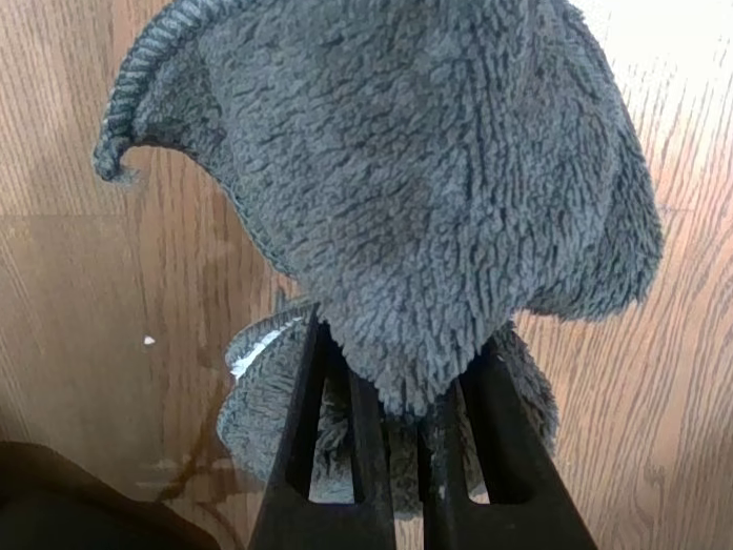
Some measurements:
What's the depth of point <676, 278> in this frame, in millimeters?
It's about 477 millimeters away.
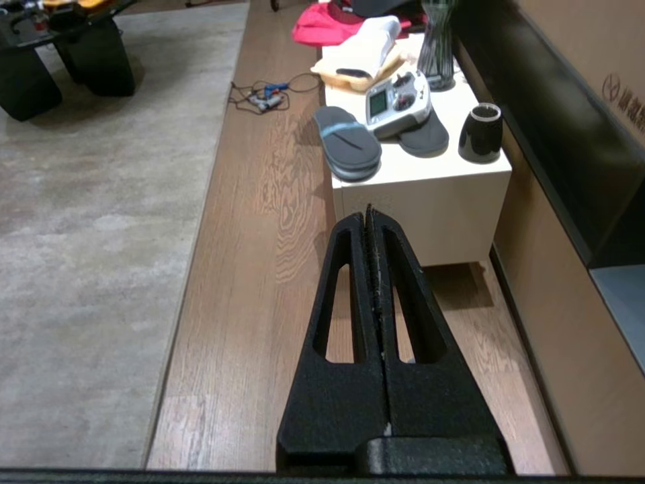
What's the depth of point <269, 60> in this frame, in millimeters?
It's about 2160 millimeters away.
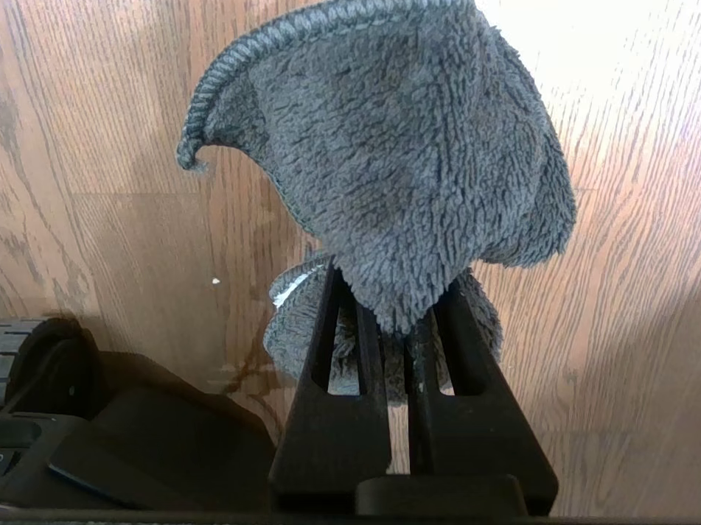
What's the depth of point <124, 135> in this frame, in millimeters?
It's about 422 millimeters away.
